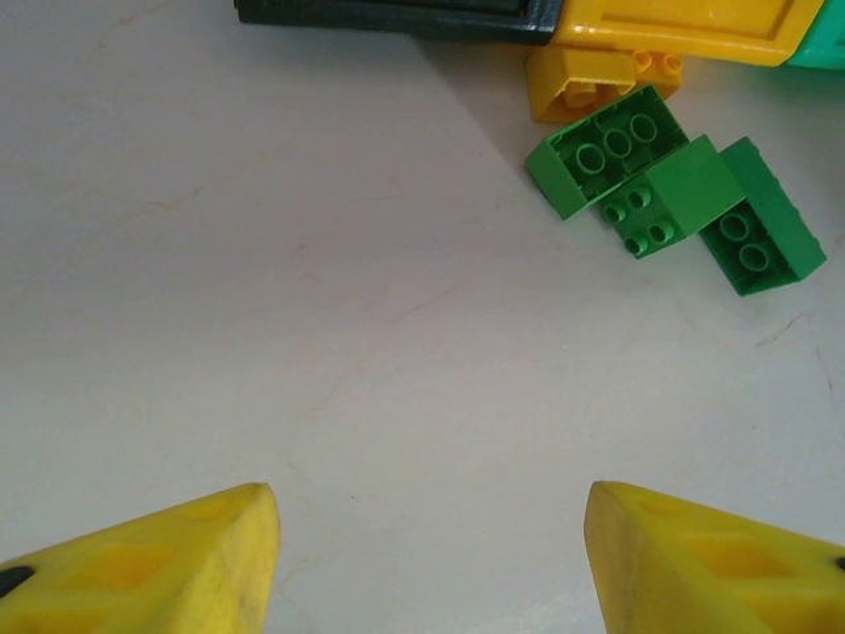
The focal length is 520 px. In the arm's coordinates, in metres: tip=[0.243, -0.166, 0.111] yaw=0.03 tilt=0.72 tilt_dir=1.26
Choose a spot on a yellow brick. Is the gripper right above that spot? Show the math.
Yellow brick: pixel (601, 79)
Going straight down, the gripper lands at: (355, 473)
Gap right in the image ~ 0.091 m
Gap up in the image ~ 0.150 m
Image right, in the arm's axes = (cos(yaw), sin(yaw)) = (cos(0.03), sin(0.03)) = (1.000, 0.030)
Image up, in the arm's axes = (-sin(yaw), cos(yaw)) = (-0.030, 1.000)
Move = gap right * image right + gap up * image up = 0.091 * (1.000, 0.030) + 0.150 * (-0.030, 1.000) = (0.086, 0.153) m
New position = tip + move = (0.243, -0.166) + (0.086, 0.153) = (0.329, -0.013) m
Distance to move = sqrt(0.086**2 + 0.153**2) = 0.176 m
Lined up (within 0.02 m)? 0.176 >= 0.02, so no
